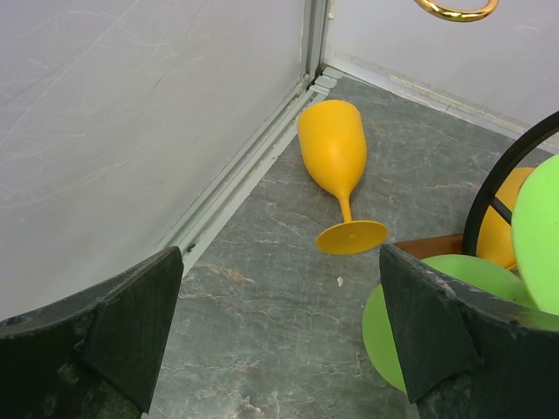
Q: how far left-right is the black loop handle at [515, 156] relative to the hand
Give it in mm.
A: right: 177 mm
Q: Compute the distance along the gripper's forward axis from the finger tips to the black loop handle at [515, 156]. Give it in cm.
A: about 11.1 cm
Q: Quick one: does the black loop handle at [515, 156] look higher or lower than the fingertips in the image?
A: higher
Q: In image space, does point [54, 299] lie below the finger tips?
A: yes
